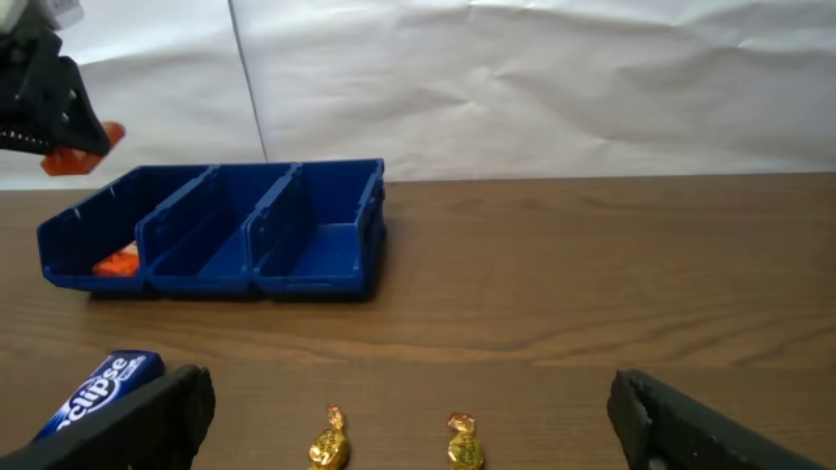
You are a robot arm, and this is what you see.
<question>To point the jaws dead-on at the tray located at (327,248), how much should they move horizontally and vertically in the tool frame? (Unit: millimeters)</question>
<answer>103 millimeters left; 156 millimeters down</answer>
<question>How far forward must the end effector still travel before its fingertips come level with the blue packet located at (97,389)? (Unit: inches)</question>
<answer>5.0 inches</answer>
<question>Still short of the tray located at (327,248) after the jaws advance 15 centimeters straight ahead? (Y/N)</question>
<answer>Y</answer>
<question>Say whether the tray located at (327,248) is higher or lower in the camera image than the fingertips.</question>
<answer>higher</answer>
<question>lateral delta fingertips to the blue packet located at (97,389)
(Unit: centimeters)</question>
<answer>21.7 centimeters left</answer>
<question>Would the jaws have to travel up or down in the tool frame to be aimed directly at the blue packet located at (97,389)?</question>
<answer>down</answer>
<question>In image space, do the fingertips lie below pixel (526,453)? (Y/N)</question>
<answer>N</answer>
